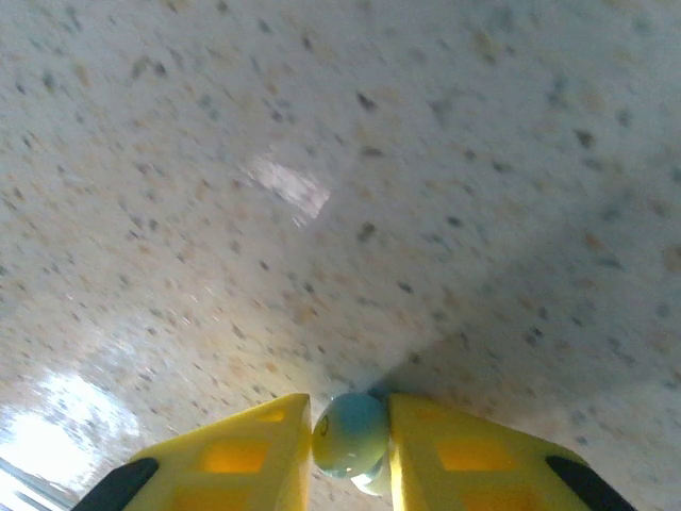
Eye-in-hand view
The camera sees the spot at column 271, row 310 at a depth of 9.0 cm.
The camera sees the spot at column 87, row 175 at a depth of 8.6 cm.
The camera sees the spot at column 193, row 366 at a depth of 10.7 cm.
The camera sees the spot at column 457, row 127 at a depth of 6.1 cm.
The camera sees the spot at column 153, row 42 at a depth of 6.8 cm.
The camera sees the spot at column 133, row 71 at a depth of 7.2 cm.
